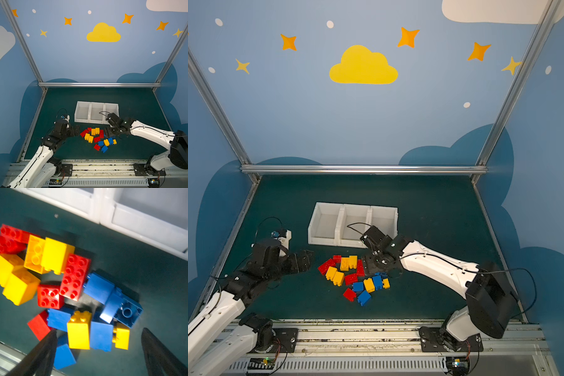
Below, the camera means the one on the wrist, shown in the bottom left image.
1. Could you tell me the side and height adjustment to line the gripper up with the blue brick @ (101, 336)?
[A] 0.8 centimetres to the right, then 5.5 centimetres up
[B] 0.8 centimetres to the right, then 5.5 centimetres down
B
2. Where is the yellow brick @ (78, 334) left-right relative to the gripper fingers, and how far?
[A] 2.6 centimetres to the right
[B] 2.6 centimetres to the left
B
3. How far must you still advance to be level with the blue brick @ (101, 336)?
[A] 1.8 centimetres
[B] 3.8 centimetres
B
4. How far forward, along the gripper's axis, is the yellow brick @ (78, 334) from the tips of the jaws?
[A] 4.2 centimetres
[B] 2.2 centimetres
A
